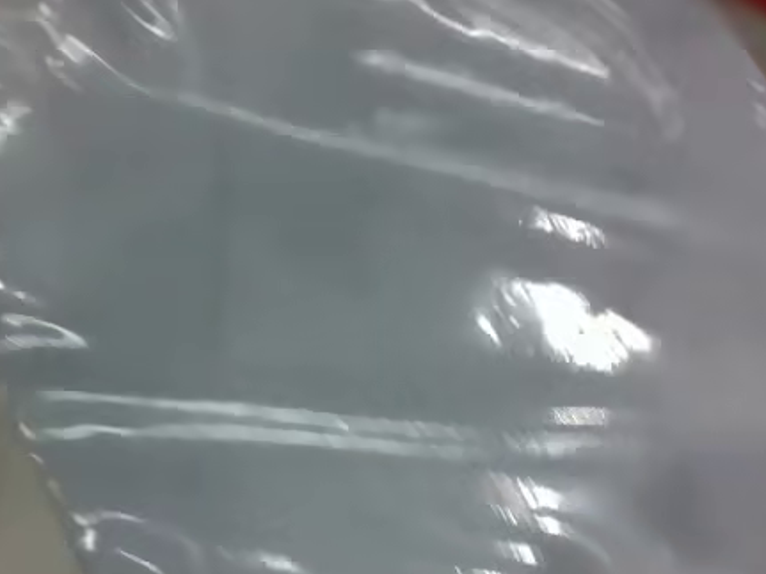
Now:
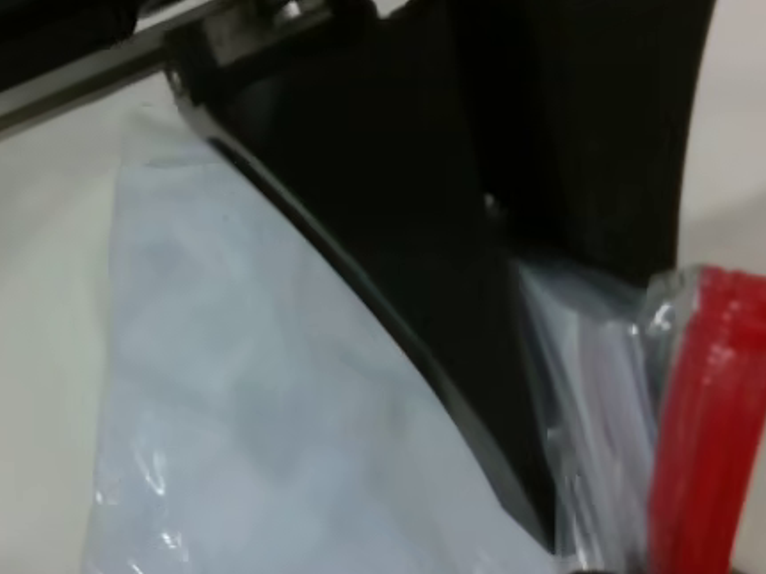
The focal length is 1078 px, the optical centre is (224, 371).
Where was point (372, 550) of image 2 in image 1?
[152, 189]
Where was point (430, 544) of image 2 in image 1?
[200, 169]
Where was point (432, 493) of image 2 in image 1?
[193, 126]
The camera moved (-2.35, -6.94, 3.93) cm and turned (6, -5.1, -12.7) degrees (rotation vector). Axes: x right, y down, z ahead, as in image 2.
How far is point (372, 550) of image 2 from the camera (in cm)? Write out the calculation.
Same point in image 1: (152, 189)
Lens distortion: small
With the camera's turn undone = (152, 189) rotated by (-6, 5.1, 12.7) degrees = (277, 302)
Disparity in y = 302 - 550 = -248 px
Pixels from centre = 302 - 371 = -69 px
Depth = (focal length * move down - pixels from centre * move ahead) / disparity = (1078 * (-6.94) - (-69) * 3.93) / (-248) = (-7481.32 - (-271.17)) / (-248) = -7210.15 / (-248) = 29.1 cm
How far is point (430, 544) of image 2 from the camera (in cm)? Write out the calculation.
Same point in image 1: (200, 169)
Lens distortion: small
With the camera's turn undone = (200, 169) rotated by (-6, 5.1, 12.7) degrees = (327, 293)
Disparity in y = 293 - 544 = -251 px
Pixels from centre = 293 - 371 = -78 px
Depth = (focal length * move down - pixels from centre * move ahead) / disparity = (1078 * (-6.94) - (-78) * 3.93) / (-251) = (-7481.32 - (-306.54)) / (-251) = -7174.78 / (-251) = 28.6 cm
